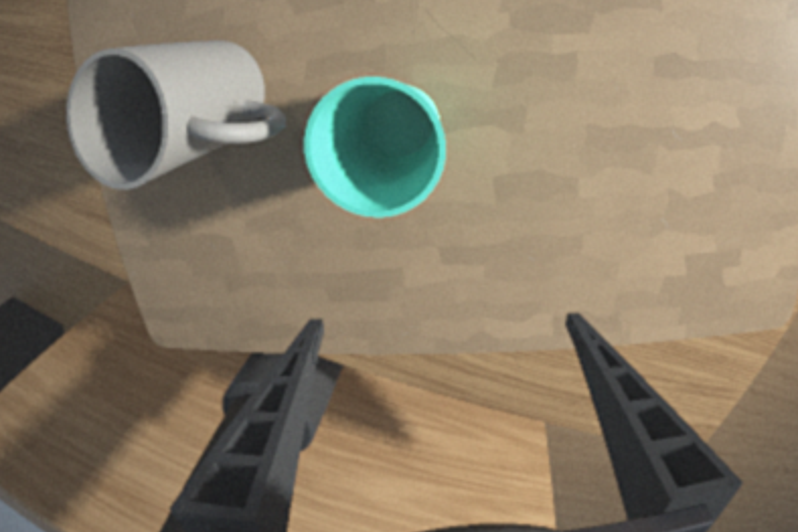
The gripper needs to line up with the cup at (375, 146); what side-to-side move does that take?
[A] 0.036 meters right [B] 0.036 meters left
[B]
How far to the side of the end effector does the mug at (187, 92) lie?
[A] 0.123 meters right [B] 0.123 meters left
[B]
I need the distance from the fingertips to the point at (278, 306).
[A] 0.138 meters [B] 0.226 meters
[B]
move needed by the fingertips to reach the point at (614, 65), gripper frame
[A] 0.111 meters right, 0.080 meters down, 0.144 meters forward [B] 0.111 meters right, 0.080 meters up, 0.144 meters forward [C] 0.111 meters left, 0.080 meters up, 0.144 meters forward [D] 0.111 meters left, 0.080 meters down, 0.144 meters forward
[B]
wrist view, fingers at the mug at (187, 92), up or down?
[A] down [B] up
[B]
Gripper-frame vertical error to the cup at (375, 146)?
[A] 0.022 meters down [B] 0.022 meters up
[B]
I need to center on the point at (316, 213). Shift left or right?
[A] right [B] left
[B]
